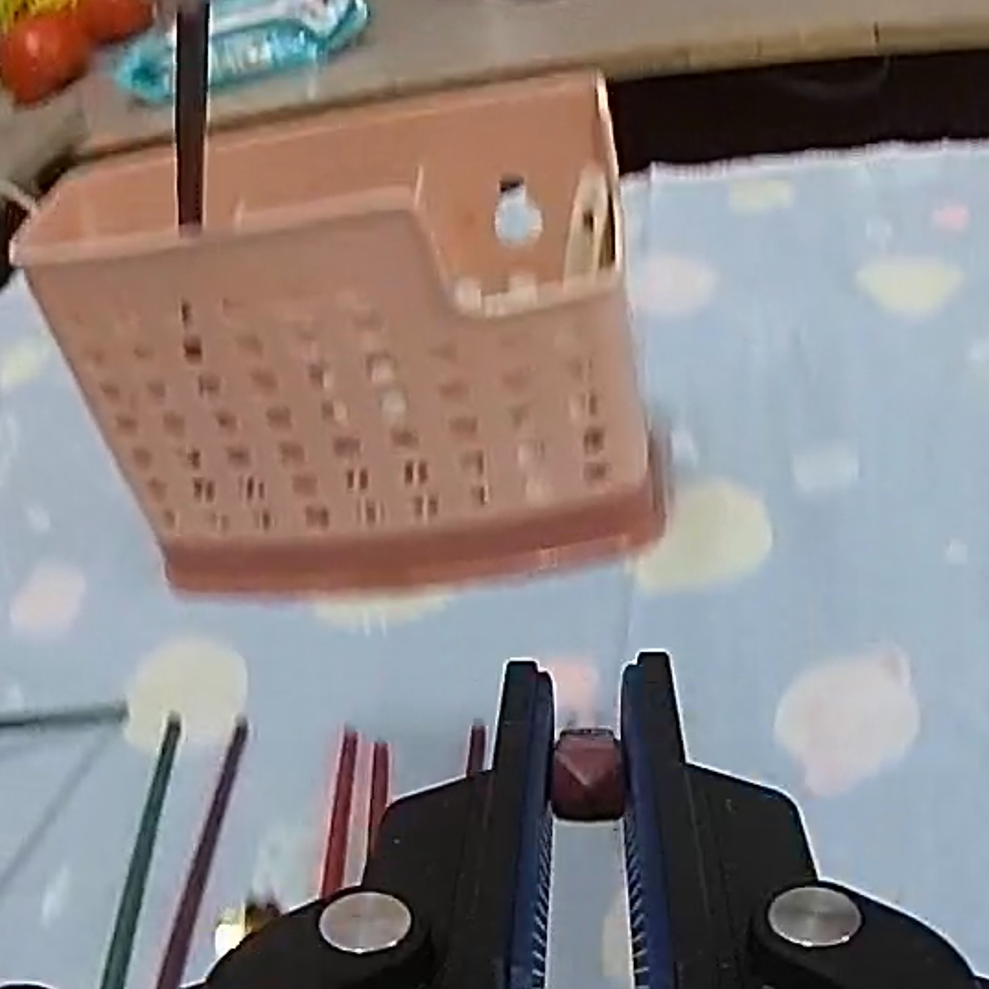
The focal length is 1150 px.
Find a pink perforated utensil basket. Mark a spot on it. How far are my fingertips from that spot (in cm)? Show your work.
Where the fingertips would meet: pixel (601, 731), depth ≈ 12.9 cm
Pink perforated utensil basket: pixel (374, 380), depth ≈ 33.8 cm
Ahead = object depth - fingertip depth = 33.8 - 12.9 = 20.9 cm
Right of the fingertips ≈ -6.6 cm
Down from the fingertips ≈ -4.7 cm
Straight-line distance = sqrt(ahead^2 + right^2 + down^2) = sqrt(20.9^2 + (-6.6)^2 + (-4.7)^2) = 22.4 cm
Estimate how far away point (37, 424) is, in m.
0.50
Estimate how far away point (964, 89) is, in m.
0.77
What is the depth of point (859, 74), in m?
0.76
